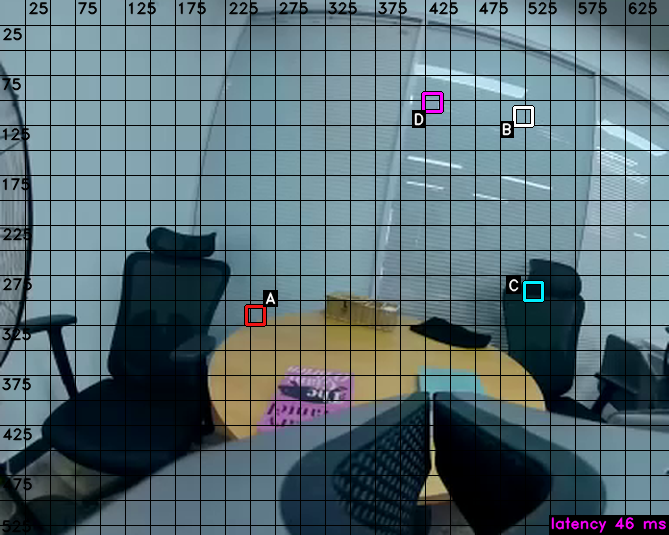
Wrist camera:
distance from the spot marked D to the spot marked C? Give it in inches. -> Estimated: 41.3 inches.
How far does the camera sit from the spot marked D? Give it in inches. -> Roughly 43.3 inches.
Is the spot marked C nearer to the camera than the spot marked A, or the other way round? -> That would be the spot marked C.
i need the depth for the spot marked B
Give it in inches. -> About 38.7 inches from the camera.
